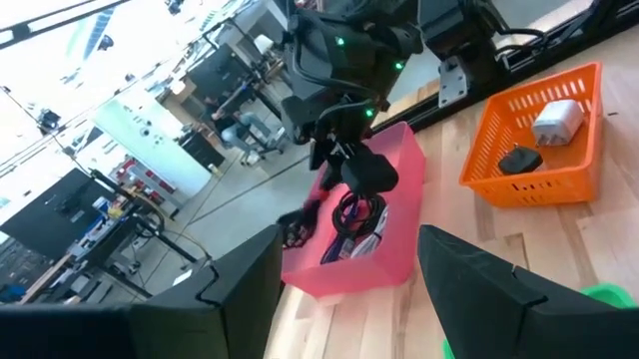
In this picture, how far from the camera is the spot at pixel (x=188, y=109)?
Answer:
4784 millimetres.
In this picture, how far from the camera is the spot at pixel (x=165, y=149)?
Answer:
4740 millimetres.
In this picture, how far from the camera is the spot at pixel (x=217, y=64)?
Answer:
3832 millimetres.
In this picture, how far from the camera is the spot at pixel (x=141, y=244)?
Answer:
4644 millimetres.
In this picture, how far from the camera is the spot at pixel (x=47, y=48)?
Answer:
3662 millimetres.
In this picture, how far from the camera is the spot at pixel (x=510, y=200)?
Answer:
327 millimetres.
